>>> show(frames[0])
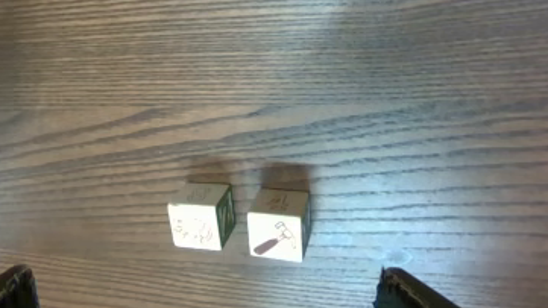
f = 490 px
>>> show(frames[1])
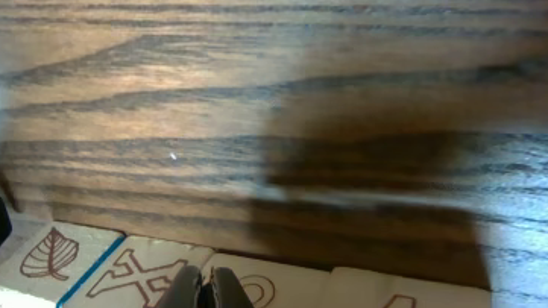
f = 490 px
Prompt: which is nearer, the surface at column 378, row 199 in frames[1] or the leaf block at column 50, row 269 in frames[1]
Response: surface at column 378, row 199 in frames[1]

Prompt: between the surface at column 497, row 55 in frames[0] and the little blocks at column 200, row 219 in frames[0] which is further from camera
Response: little blocks at column 200, row 219 in frames[0]

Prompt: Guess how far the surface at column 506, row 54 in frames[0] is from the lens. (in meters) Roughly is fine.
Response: 0.24

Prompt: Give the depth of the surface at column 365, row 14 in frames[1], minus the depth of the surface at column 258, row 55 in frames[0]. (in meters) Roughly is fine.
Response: -0.19

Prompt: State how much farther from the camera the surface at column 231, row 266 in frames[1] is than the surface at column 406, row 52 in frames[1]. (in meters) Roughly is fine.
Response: 0.04

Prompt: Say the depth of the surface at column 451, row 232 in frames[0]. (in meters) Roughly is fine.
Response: 0.29

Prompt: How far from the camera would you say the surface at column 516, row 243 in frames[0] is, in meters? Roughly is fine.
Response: 0.28

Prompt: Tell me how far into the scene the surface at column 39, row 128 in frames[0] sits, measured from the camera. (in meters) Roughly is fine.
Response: 0.33

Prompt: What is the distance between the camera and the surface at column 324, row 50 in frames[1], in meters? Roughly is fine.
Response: 0.09

